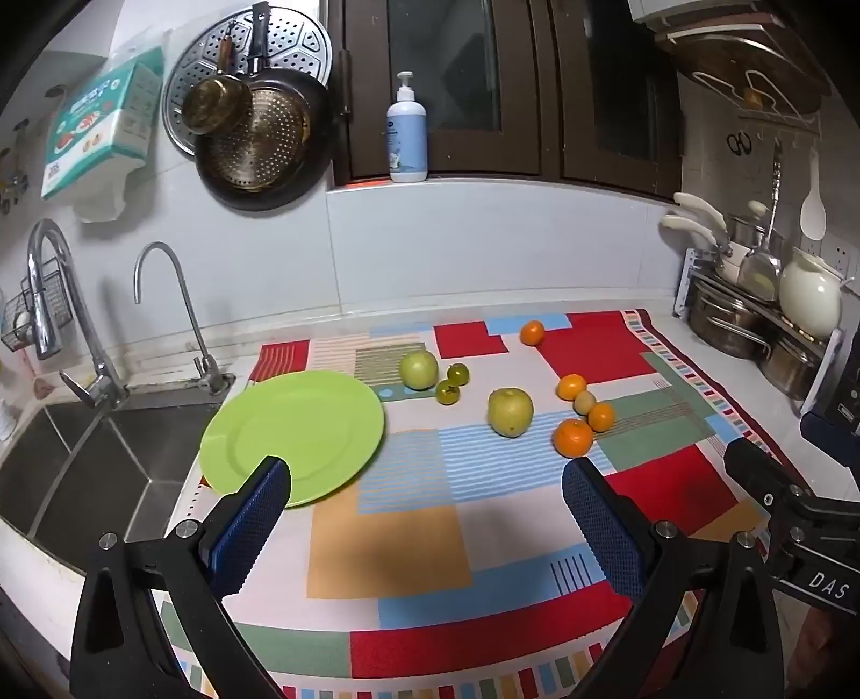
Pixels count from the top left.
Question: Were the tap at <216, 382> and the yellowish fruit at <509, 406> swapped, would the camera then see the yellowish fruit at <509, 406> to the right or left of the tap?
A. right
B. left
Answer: B. left

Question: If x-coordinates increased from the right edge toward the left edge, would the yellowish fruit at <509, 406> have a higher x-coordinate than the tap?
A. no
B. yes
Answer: A. no

